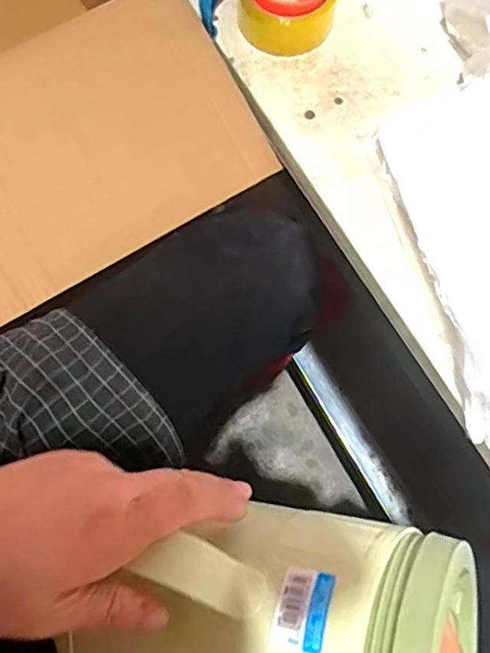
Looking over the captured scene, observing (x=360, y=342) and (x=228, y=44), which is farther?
(x=360, y=342)

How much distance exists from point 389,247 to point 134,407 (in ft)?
0.841

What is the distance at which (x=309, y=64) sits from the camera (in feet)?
1.821

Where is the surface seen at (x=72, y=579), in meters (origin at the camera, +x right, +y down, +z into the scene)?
(-0.079, 0.116, 0.275)

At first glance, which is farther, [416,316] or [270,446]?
[270,446]

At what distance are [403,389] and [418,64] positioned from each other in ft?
1.719

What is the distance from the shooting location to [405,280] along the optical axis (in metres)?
0.507

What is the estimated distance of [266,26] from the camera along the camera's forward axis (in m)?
0.532

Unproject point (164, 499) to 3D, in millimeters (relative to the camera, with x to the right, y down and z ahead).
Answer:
(-41, 86, 299)

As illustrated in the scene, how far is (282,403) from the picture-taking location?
1088mm

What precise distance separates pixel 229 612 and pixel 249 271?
0.230m

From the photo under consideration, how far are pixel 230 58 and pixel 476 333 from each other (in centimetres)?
33.7

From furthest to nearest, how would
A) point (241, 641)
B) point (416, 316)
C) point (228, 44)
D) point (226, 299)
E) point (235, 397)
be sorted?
point (235, 397) → point (228, 44) → point (416, 316) → point (226, 299) → point (241, 641)

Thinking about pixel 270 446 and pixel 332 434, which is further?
pixel 270 446

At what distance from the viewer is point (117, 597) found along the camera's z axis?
283 millimetres

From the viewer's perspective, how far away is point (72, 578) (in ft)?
0.901

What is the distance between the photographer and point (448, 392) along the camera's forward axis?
1.571 feet

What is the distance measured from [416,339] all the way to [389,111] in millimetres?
212

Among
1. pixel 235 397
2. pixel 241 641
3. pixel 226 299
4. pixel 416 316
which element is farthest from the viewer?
pixel 235 397

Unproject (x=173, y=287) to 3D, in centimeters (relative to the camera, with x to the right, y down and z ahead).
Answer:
(-5.7, -3.2, 46.3)

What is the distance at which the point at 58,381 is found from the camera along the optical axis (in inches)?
16.79

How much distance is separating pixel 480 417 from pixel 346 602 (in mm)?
235

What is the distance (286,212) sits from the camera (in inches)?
19.04
